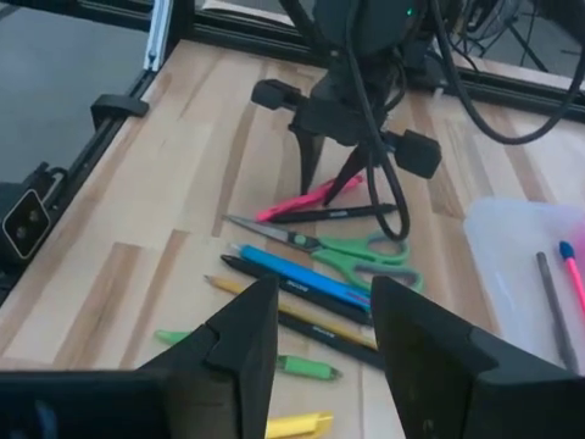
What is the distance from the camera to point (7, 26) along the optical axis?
2.155 meters

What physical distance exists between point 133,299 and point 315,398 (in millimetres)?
159

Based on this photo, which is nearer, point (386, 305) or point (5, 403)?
point (5, 403)

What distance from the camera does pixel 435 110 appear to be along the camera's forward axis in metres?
0.603

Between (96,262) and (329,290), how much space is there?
7.73 inches

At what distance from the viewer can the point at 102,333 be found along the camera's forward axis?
0.943ft

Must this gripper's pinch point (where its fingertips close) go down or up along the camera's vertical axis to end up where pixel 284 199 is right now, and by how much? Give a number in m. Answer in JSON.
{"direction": "up", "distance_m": 0.041}

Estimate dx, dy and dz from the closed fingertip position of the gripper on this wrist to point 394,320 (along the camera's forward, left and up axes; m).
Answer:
(-0.021, -0.013, -0.003)

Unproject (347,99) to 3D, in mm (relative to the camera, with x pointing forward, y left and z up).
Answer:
(323, -45, 98)

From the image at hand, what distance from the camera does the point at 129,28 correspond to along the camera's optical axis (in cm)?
61.3

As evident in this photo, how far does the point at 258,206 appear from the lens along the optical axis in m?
0.402

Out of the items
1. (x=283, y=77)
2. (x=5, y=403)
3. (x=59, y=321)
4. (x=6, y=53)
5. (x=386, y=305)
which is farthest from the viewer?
(x=6, y=53)

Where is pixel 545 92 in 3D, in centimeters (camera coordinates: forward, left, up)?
(67.9, -43.4, 21.8)

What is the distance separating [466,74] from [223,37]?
15.84 inches

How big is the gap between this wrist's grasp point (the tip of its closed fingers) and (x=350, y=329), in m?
0.231

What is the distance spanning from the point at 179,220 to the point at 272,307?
0.304 metres

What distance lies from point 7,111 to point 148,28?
148.6cm

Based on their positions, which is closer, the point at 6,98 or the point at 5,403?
the point at 5,403

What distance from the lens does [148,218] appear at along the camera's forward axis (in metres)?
0.367

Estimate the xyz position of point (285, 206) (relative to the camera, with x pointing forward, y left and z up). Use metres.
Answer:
(0.400, 0.007, 0.013)

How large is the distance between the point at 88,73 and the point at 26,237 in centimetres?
201.7

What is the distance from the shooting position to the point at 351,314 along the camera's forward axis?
1.075 feet

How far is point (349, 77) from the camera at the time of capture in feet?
1.041

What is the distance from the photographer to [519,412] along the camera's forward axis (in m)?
0.048

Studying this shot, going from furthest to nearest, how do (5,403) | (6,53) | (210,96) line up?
1. (6,53)
2. (210,96)
3. (5,403)

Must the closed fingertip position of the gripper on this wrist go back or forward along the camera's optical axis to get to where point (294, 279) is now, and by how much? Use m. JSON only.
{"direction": "forward", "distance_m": 0.232}

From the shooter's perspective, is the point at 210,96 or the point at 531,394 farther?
the point at 210,96
